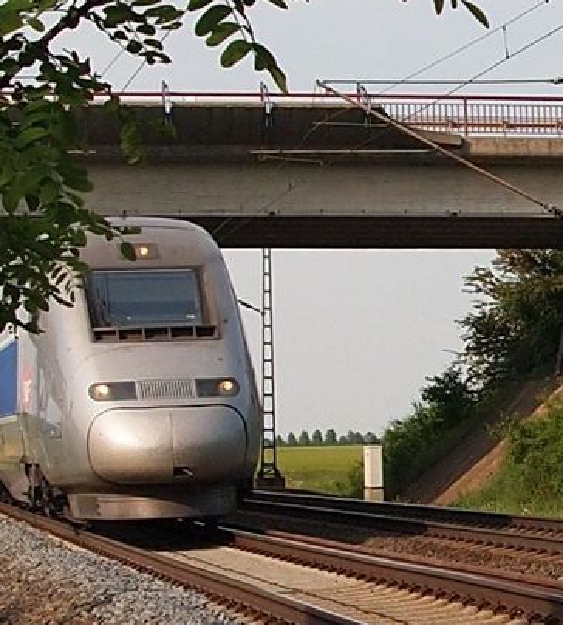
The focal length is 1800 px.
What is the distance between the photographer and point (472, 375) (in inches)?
1841

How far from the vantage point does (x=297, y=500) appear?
33389 millimetres

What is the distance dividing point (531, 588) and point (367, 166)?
78.3 ft

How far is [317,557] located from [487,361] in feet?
96.7

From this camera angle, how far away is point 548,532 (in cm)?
2093

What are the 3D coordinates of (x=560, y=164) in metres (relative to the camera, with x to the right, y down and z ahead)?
(5.71, -3.00, 37.24)

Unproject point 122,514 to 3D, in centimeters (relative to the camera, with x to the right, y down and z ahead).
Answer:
(-169, 215, 1913)

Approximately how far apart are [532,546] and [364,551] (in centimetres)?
174

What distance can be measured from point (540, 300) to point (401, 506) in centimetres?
1873

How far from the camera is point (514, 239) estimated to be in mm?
40195

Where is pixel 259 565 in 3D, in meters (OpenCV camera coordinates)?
(-0.22, 2.51, 17.79)

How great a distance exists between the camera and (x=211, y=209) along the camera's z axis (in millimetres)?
36194

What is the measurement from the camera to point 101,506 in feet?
63.7

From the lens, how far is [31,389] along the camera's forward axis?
68.7ft

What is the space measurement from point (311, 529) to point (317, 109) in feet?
42.8

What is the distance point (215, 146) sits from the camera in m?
35.9

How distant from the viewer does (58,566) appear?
17.3 m
